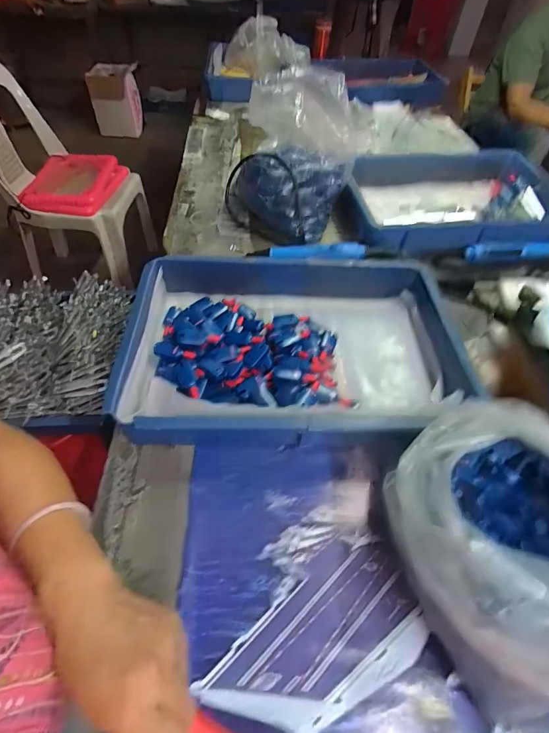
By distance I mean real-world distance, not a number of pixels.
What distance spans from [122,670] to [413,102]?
4.829ft

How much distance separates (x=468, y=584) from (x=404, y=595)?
0.430ft

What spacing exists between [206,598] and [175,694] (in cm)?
10.2

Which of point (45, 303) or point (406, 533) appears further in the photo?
point (45, 303)

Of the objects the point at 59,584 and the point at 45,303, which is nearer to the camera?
the point at 59,584

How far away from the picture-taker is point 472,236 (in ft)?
2.151

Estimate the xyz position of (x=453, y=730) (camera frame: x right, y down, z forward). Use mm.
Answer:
(144, 289, 353)

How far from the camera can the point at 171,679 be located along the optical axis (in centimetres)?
28.8

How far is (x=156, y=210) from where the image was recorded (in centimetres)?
146.2

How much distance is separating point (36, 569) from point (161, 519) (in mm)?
134

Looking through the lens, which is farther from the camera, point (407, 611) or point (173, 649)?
point (407, 611)

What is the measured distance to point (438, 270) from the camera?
0.654m

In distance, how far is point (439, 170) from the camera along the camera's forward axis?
82.2 centimetres

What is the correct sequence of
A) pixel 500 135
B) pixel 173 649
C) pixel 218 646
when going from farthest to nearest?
pixel 500 135 > pixel 218 646 > pixel 173 649

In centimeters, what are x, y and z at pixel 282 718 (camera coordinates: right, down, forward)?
(0.6, 27.9, 34.8)

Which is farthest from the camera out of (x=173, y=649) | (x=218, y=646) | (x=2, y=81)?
(x=2, y=81)

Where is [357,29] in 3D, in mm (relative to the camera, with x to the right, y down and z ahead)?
(470, -1897, 1951)

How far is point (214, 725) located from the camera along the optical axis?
34.1 centimetres

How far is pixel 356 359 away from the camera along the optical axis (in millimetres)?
561

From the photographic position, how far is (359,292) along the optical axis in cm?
61.7

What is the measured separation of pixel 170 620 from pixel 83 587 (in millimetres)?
70

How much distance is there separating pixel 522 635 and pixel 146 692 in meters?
0.248

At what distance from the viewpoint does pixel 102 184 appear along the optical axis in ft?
4.227
